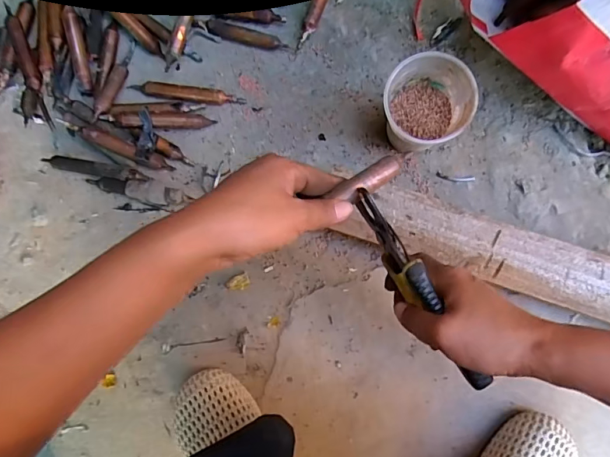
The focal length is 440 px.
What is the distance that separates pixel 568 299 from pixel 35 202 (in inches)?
25.64

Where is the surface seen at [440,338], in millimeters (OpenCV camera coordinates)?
(95, 77, 310)

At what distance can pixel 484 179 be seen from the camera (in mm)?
552

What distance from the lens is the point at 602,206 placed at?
0.551m

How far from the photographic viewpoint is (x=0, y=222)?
569 millimetres

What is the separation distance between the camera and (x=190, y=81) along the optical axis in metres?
0.579

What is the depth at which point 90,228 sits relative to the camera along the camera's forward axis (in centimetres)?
57.3

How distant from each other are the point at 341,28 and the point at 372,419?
19.41 inches

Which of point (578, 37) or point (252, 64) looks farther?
point (252, 64)

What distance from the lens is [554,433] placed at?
50.3 centimetres

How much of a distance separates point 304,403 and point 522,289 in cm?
28.9

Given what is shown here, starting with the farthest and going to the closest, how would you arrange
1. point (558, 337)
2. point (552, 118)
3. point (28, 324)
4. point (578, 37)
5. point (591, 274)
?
point (552, 118)
point (591, 274)
point (578, 37)
point (558, 337)
point (28, 324)

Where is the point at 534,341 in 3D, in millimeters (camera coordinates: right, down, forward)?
(154, 76, 299)

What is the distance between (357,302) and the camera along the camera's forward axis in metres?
0.549

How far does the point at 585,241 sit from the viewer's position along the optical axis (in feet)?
1.810

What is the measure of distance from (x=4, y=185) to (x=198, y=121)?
0.264 meters

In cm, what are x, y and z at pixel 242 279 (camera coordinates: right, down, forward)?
(-7.9, 6.4, 55.8)

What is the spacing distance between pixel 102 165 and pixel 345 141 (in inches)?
12.03

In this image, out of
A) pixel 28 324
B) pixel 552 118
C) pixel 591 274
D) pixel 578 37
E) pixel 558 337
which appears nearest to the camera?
pixel 28 324

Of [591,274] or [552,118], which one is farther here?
[552,118]

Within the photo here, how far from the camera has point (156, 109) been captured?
0.553m

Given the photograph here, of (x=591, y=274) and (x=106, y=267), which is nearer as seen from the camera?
(x=106, y=267)

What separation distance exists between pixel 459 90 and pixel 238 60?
0.285 m
